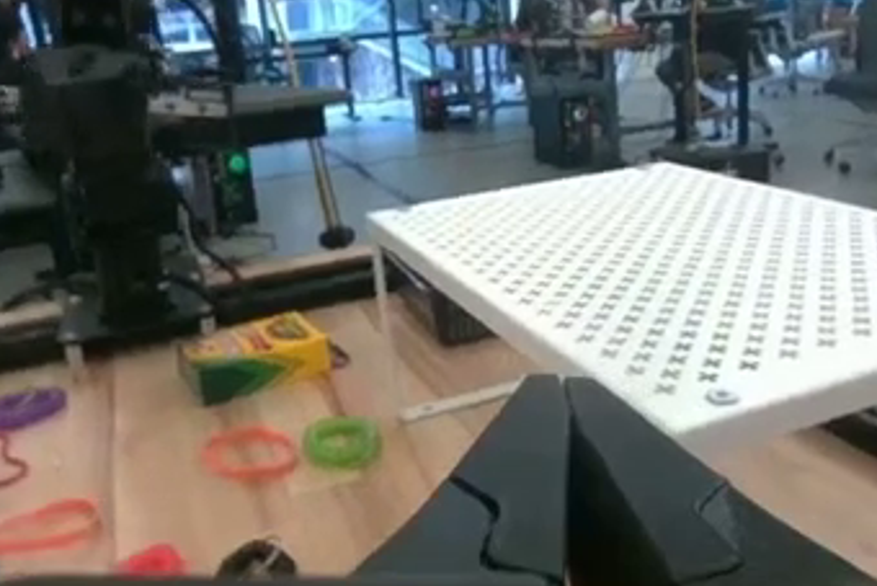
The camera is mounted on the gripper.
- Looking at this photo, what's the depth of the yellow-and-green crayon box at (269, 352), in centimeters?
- 60.3 centimeters
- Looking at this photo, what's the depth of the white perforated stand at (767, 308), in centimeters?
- 31.0 centimeters
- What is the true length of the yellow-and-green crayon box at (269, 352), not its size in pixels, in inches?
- 4.0 inches
